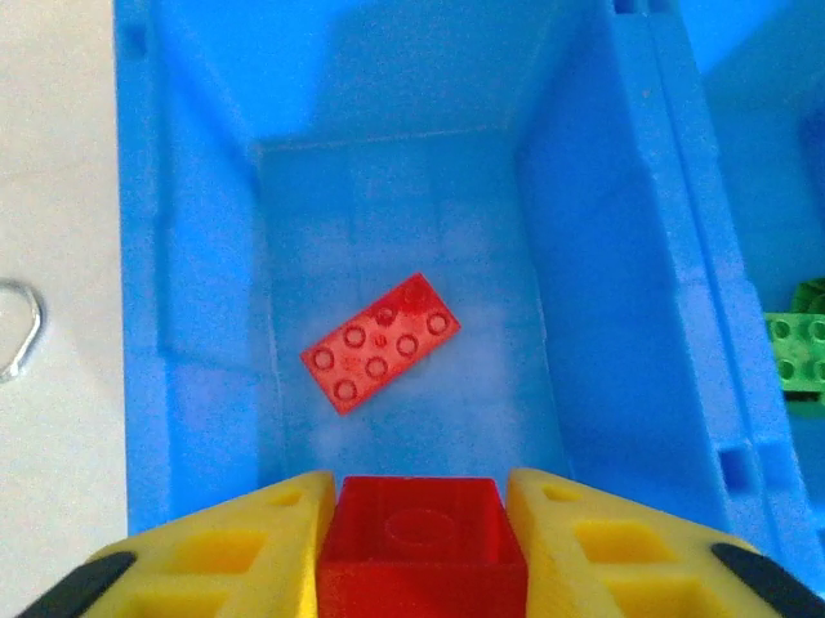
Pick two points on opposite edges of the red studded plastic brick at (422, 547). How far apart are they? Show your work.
True size ≈ 3.1 cm
Edge pixels: (324, 547), (518, 547)
Size in pixels = 518 - 324 = 194 px
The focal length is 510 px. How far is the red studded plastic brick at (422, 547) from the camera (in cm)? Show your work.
Depth = focal length * true size / size in pixels = 510 * 3.1 / 194 = 8.1 cm
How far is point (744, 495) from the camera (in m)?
0.123
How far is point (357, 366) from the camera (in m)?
0.214
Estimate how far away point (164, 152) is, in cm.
13.9
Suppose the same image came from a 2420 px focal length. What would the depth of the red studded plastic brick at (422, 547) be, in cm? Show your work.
Depth = focal length * true size / size in pixels = 2420 * 3.1 / 194 = 38.7 cm
